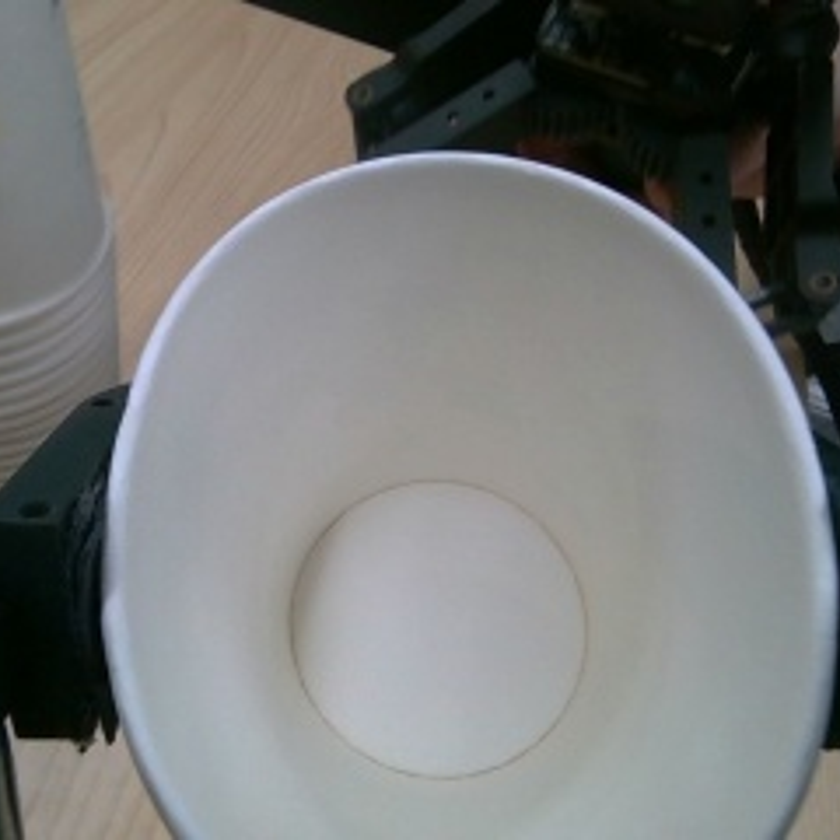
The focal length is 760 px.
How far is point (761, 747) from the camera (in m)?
0.065
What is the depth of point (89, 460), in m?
0.078
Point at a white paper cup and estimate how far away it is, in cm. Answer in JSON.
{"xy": [470, 565], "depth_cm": 11.4}
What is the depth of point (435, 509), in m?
0.118
